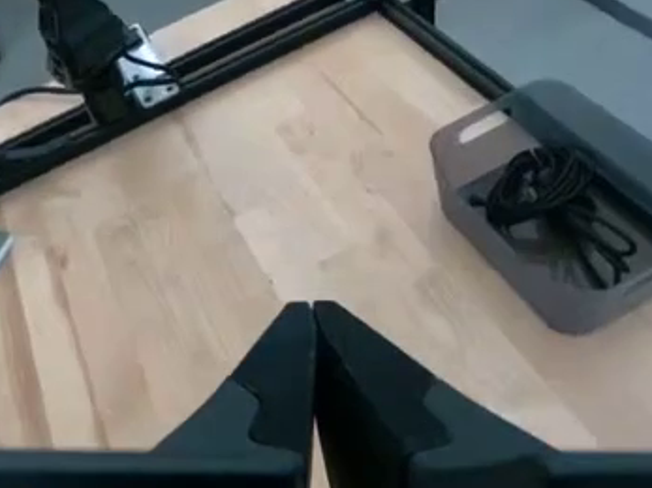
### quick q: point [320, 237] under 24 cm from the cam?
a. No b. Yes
a. No

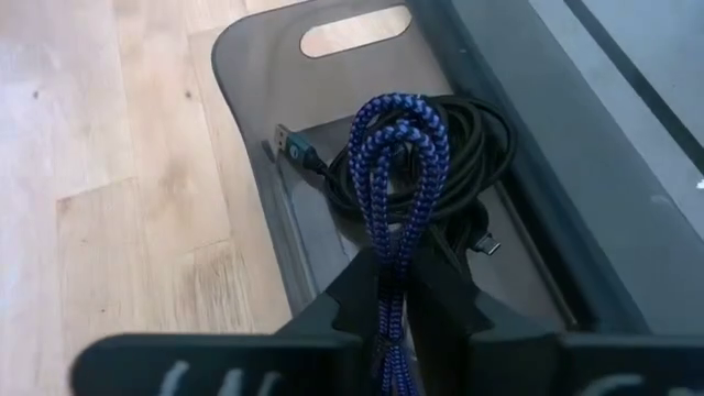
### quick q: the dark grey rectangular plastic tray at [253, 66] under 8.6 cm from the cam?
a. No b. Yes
a. No

